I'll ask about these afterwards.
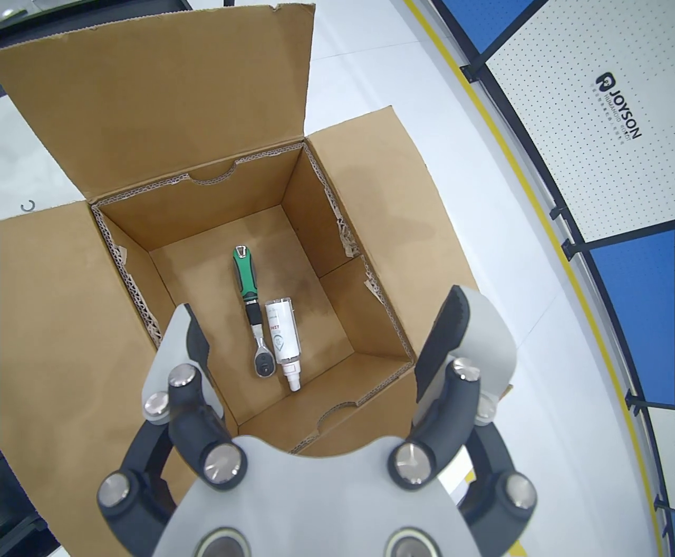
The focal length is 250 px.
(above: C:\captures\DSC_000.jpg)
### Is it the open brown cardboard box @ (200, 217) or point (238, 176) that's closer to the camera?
Point (238, 176).

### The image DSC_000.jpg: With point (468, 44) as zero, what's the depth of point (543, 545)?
Around -26.8 cm.

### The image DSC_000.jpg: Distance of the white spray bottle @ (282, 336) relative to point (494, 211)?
Around 179.8 cm.

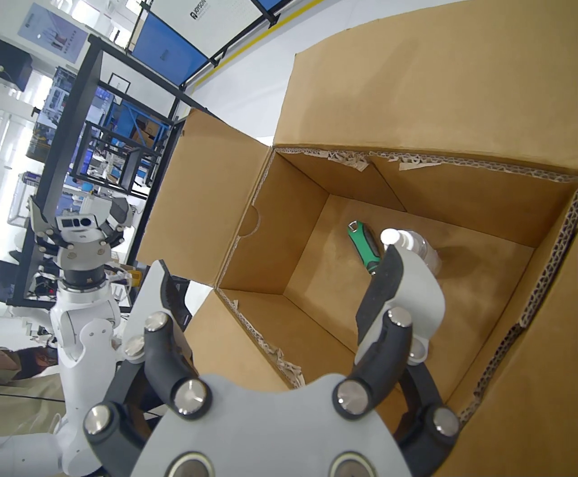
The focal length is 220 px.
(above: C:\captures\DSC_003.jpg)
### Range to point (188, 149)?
Around 28.9 cm.

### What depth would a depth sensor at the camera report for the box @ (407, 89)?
Around 17.7 cm.

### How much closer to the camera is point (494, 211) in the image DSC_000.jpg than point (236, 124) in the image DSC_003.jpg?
61.1 cm.

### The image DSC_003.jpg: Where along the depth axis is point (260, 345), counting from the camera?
Around 25.0 cm.

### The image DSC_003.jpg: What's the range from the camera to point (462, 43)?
Around 14.6 cm.

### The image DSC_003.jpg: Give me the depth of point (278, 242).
Around 37.9 cm.

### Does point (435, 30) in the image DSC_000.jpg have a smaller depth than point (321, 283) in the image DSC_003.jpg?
No.

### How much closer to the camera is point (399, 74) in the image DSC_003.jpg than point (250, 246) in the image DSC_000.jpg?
22.7 cm.

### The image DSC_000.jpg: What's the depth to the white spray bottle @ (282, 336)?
Around 36.1 cm.

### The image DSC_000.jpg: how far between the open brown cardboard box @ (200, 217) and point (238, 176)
Around 9.2 cm.

